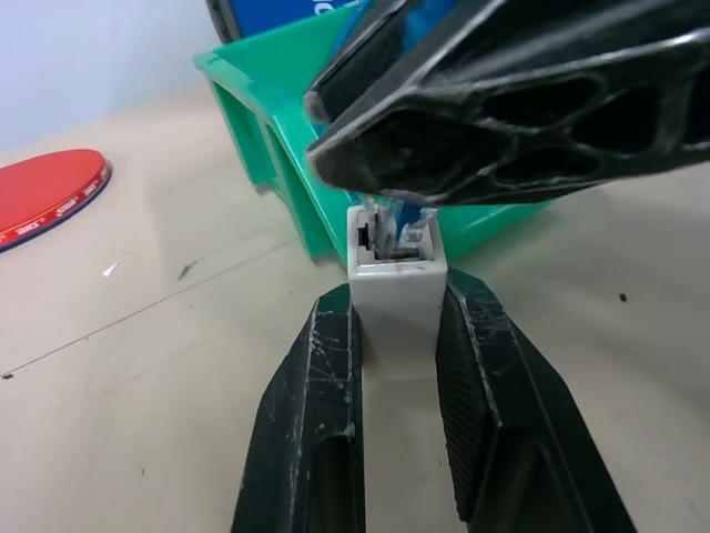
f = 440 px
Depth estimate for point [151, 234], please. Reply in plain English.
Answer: The distance between the lens and point [151, 234] is 25.2 centimetres.
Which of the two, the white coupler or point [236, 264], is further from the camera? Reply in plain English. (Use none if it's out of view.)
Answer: Measured from the camera, the farther of the white coupler and point [236, 264] is point [236, 264].
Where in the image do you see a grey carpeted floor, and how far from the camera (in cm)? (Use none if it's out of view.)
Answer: none
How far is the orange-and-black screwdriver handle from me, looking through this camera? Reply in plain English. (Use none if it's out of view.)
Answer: none
